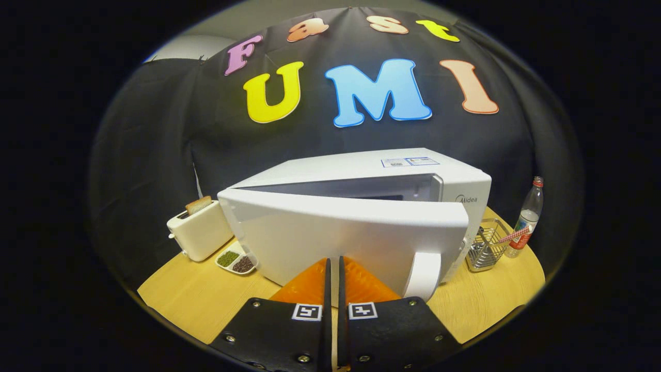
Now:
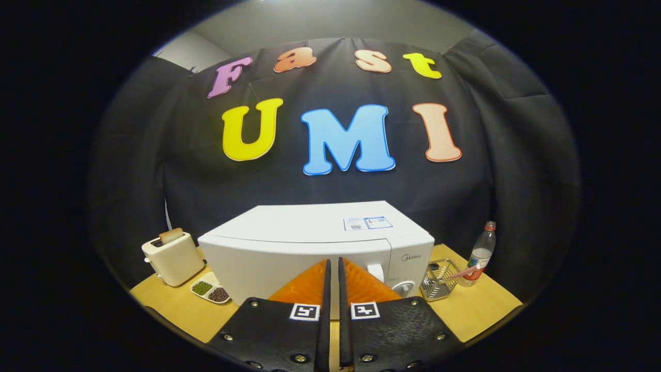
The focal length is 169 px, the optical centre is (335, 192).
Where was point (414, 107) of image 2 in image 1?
[441, 62]
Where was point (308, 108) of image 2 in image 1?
[331, 66]
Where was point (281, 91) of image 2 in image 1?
[299, 56]
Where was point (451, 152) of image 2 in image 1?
[488, 105]
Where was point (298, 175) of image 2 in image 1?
[329, 129]
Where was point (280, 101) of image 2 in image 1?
[300, 63]
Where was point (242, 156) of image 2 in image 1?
[269, 117]
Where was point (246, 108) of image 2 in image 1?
[266, 75]
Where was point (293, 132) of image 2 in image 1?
[318, 90]
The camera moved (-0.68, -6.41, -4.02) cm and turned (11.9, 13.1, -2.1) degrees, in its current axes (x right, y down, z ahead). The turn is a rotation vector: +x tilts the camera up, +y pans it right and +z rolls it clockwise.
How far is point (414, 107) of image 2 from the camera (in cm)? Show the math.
Same point in image 1: (441, 62)
Lens distortion: too large to triangulate
Depth: about 56.3 cm
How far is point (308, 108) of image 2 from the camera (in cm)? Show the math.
Same point in image 1: (331, 66)
Lens distortion: too large to triangulate
Depth: about 61.7 cm
